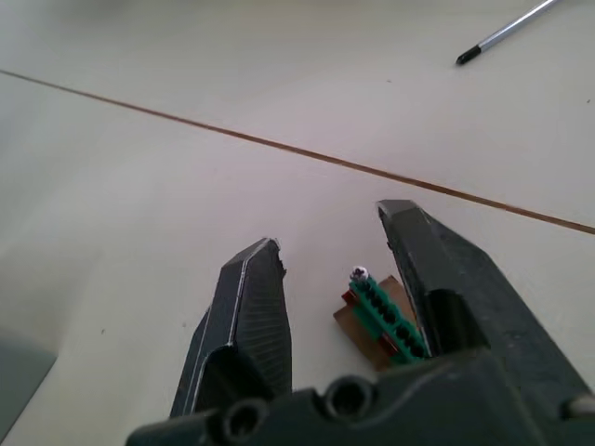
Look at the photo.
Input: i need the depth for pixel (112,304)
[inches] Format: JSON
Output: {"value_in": 7.0}
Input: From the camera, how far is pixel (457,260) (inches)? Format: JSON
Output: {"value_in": 2.6}
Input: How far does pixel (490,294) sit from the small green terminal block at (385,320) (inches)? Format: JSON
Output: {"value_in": 2.5}
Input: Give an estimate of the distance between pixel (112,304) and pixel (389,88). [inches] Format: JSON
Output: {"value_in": 7.3}
